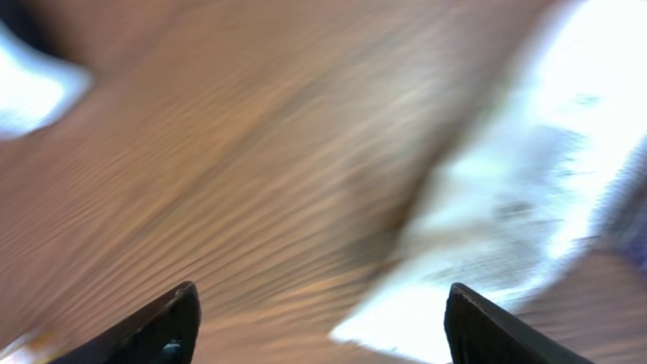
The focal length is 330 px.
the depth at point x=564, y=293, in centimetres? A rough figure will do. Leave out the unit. 17
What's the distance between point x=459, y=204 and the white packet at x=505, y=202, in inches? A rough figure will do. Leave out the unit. 1
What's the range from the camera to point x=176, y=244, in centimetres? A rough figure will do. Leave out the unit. 26
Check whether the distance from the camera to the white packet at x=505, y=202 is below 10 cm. no
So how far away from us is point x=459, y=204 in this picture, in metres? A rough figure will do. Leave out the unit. 0.18
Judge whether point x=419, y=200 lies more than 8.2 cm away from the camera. yes
